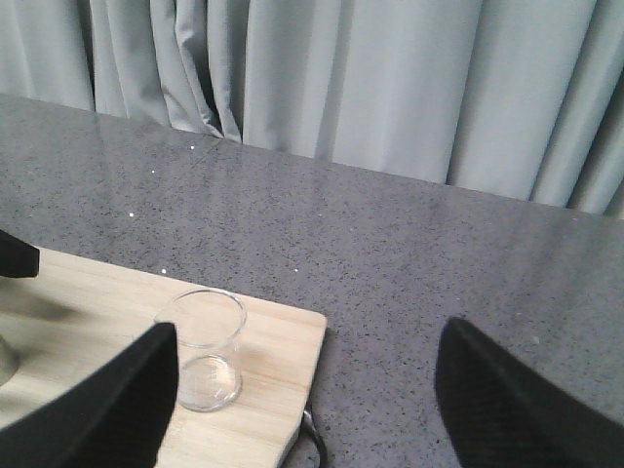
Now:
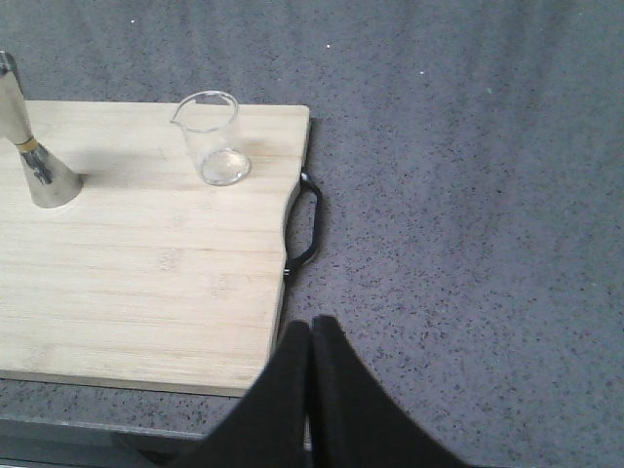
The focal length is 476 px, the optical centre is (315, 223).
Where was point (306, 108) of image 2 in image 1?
[323, 318]
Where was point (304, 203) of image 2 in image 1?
[300, 458]
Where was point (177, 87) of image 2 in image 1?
[179, 255]
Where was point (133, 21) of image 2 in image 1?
[153, 172]
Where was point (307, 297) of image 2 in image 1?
out of view
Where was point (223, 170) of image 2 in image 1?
[205, 387]
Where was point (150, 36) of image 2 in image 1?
[167, 191]
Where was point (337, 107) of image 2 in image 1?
[358, 321]
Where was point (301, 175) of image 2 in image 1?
[304, 416]
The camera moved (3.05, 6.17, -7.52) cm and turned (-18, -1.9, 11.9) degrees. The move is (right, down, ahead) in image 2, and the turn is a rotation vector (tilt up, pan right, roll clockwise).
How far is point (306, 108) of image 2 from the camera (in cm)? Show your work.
In image 1: (323, 318)
Lens distortion: small
With the camera's turn undone = (323, 318) rotated by (18, 1.9, -11.9) degrees = (342, 163)
Shift in y = 163 - 108 = 55 px
Pixels from centre = 163 - 223 = -60 px
Depth = (focal length * move down - pixels from centre * move ahead) / shift = (476 * 6.17 - (-60) * (-7.52)) / 55 = (2936.92 - 451.2) / 55 = 2485.72 / 55 = 45.2 cm
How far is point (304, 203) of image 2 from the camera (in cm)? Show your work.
In image 1: (300, 458)
Lens distortion: small
With the camera's turn undone = (300, 458) rotated by (18, 1.9, -11.9) degrees = (346, 290)
Shift in y = 290 - 203 = 87 px
Pixels from centre = 290 - 223 = 67 px
Depth = (focal length * move down - pixels from centre * move ahead) / shift = (476 * 6.17 - 67 * (-7.52)) / 87 = (2936.92 - (-503.84)) / 87 = 3440.76 / 87 = 39.5 cm
